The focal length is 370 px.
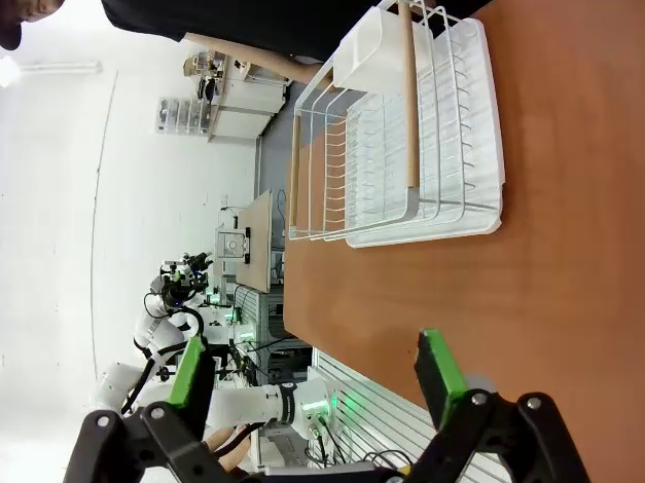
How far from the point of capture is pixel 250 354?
7.022 feet

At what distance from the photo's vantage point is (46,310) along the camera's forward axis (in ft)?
13.986

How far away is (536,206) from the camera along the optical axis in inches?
14.56

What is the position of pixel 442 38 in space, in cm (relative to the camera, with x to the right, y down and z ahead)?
(18.8, -31.8, 50.4)

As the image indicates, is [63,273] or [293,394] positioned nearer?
[293,394]

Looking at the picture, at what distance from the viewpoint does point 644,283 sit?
0.793 feet

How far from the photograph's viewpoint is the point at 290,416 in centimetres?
102.3

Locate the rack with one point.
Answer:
(403, 140)

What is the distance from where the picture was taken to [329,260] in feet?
2.964

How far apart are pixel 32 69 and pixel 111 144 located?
1987 millimetres

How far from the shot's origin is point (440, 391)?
0.116 m

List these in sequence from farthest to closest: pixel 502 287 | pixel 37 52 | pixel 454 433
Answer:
pixel 37 52 > pixel 502 287 > pixel 454 433

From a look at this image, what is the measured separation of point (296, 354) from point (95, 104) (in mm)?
4772

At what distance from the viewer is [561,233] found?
1.114 feet

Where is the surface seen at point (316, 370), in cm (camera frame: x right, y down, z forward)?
(-2.0, 41.3, 114.8)

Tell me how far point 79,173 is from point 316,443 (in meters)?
5.174

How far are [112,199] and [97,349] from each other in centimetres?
218.1

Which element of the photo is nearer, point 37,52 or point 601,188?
point 601,188
